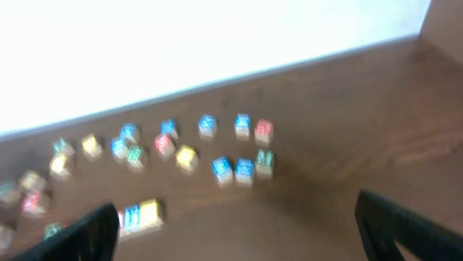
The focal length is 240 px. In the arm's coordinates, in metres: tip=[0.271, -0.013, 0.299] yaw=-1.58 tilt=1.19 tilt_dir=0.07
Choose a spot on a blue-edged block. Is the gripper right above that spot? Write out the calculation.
Blue-edged block: at (132, 210)
Spot straight below the gripper: below the image
Gap right in the image: about -0.226 m
Gap up in the image: about 0.137 m
Image right, in the arm's axes = (cos(yaw), sin(yaw)) = (cos(-1.58), sin(-1.58)) = (-0.009, -1.000)
Image up, in the arm's axes = (-sin(yaw), cos(yaw)) = (1.000, -0.009)
Move = gap right * image right + gap up * image up = -0.226 * (-0.009, -1.000) + 0.137 * (1.000, -0.009) = (0.139, 0.225) m
Goal = tip + move = (0.271, -0.013) + (0.139, 0.225) = (0.410, 0.212) m
Distance to move = sqrt(0.139^2 + 0.225^2) = 0.264 m
Lined up (within 0.02 m)? 0.264 >= 0.02, so no
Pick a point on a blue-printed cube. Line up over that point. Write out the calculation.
Blue-printed cube: at (222, 170)
Spot straight below the gripper: below the image
Gap right in the image: about -0.065 m
Gap up in the image: about 0.202 m
Image right, in the arm's axes = (cos(yaw), sin(yaw)) = (cos(-1.58), sin(-1.58)) = (-0.009, -1.000)
Image up, in the arm's axes = (-sin(yaw), cos(yaw)) = (1.000, -0.009)
Move = gap right * image right + gap up * image up = -0.065 * (-0.009, -1.000) + 0.202 * (1.000, -0.009) = (0.203, 0.063) m
Goal = tip + move = (0.271, -0.013) + (0.203, 0.063) = (0.474, 0.050) m
Distance to move = sqrt(0.203^2 + 0.063^2) = 0.213 m
Lined up to begin with (within 0.02 m)? 0.213 >= 0.02, so no
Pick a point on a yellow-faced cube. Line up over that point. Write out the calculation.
Yellow-faced cube: at (187, 159)
Spot straight below the gripper: below the image
Gap right in the image: about -0.137 m
Gap up in the image: about 0.235 m
Image right, in the arm's axes = (cos(yaw), sin(yaw)) = (cos(-1.58), sin(-1.58)) = (-0.009, -1.000)
Image up, in the arm's axes = (-sin(yaw), cos(yaw)) = (1.000, -0.009)
Move = gap right * image right + gap up * image up = -0.137 * (-0.009, -1.000) + 0.235 * (1.000, -0.009) = (0.236, 0.135) m
Goal = tip + move = (0.271, -0.013) + (0.236, 0.135) = (0.507, 0.122) m
Distance to move = sqrt(0.236^2 + 0.135^2) = 0.272 m
Lined up to begin with (within 0.02 m)? 0.272 >= 0.02, so no
